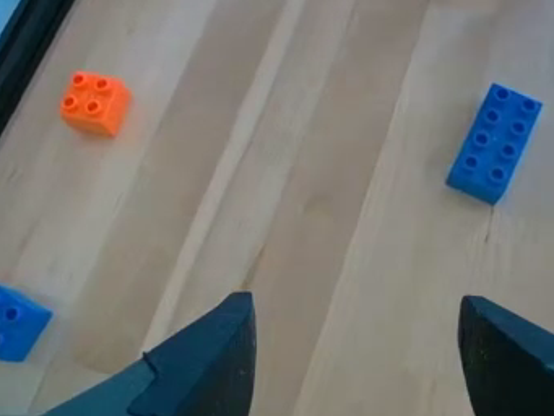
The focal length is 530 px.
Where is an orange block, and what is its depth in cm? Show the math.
Pixel: (96, 101)
Edge pixels: (85, 131), (104, 76)
Apparent size = √((104 − 85)² + (131 − 76)²) = 58 px
Actual size ≈ 3.7 cm
Distance = focal length × actual size ÷ apparent size = 530 × 3.7 ÷ 58 = 33.8 cm
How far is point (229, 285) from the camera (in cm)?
31.0
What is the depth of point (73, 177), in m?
0.337
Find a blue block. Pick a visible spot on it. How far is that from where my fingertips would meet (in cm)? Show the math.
Where the fingertips would meet: at (360, 321), depth ≈ 11.0 cm
Blue block: at (507, 117), depth ≈ 30.7 cm
Ahead = object depth − fingertip depth = 30.7 − 11.0 = 19.7 cm
Right of the fingertips ≈ 10.5 cm
Down from the fingertips ≈ -8.5 cm
Distance = √(ahead² + right² + down²) = √(19.7² + 10.5² + (-8.5)²) = 23.9 cm
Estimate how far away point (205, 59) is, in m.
0.357
